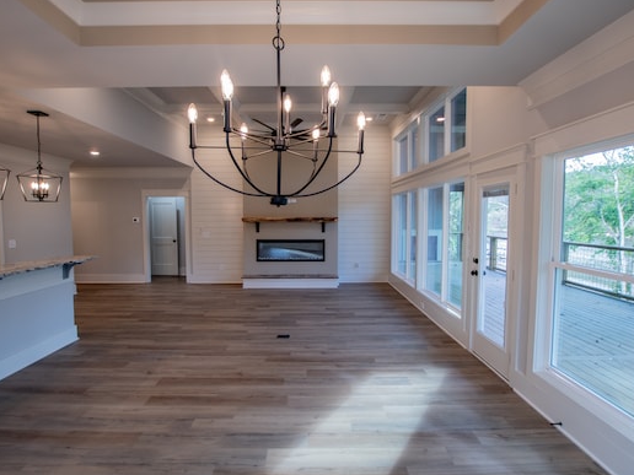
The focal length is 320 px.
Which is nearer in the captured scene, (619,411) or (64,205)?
(619,411)

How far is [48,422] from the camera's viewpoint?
2383 millimetres

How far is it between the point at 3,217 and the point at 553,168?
23.4 feet

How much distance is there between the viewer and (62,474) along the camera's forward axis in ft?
6.26

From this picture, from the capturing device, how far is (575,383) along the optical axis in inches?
94.7

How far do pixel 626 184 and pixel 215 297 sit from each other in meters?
5.83

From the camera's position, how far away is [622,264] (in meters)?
2.15

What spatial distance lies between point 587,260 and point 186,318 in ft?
15.8

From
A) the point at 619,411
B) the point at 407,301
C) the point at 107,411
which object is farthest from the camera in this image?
the point at 407,301

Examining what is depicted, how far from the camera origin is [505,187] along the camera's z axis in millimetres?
3165

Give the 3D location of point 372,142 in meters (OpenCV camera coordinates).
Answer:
(1.23, -2.10, 7.16)

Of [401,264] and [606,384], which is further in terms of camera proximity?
[401,264]

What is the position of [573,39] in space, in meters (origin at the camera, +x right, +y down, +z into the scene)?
(1.62, -1.25, 2.07)

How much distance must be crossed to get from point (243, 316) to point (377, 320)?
6.76 ft

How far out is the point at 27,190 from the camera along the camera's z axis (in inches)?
209

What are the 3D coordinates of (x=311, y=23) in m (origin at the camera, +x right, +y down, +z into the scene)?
(-0.04, -1.42, 2.13)

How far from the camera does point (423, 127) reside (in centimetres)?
519

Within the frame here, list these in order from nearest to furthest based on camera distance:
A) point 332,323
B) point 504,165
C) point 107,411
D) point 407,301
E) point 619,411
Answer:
point 619,411, point 107,411, point 504,165, point 332,323, point 407,301

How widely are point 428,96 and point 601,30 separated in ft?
10.1

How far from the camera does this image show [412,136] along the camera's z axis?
19.7 ft

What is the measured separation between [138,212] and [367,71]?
655cm

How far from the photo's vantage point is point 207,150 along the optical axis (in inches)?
282

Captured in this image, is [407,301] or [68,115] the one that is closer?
[68,115]
